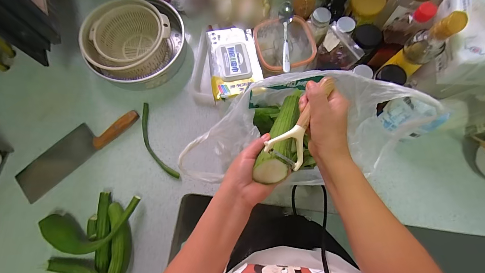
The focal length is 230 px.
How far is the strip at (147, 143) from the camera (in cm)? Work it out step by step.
Edges: (143, 103), (177, 179)
True size: about 20.5 cm
Size in pixels = sqrt((177 - 143)^2 + (179 - 103)^2) = 83 px
Distance = focal length * true size / size in pixels = 230 * 20.5 / 83 = 56.8 cm
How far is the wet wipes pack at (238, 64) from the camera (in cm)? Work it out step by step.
Edges: (225, 28), (236, 96)
True size: about 15.9 cm
Size in pixels = sqrt((236 - 225)^2 + (96 - 28)^2) = 69 px
Distance = focal length * true size / size in pixels = 230 * 15.9 / 69 = 53.0 cm
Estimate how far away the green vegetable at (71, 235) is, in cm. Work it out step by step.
Edges: (38, 223), (140, 200)
True size: about 22.7 cm
Size in pixels = sqrt((140 - 38)^2 + (223 - 200)^2) = 105 px
Distance = focal length * true size / size in pixels = 230 * 22.7 / 105 = 49.7 cm
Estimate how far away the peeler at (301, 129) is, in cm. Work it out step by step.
Edges: (332, 78), (280, 157)
True size: about 13.7 cm
Size in pixels = sqrt((332 - 280)^2 + (157 - 78)^2) = 95 px
Distance = focal length * true size / size in pixels = 230 * 13.7 / 95 = 33.2 cm
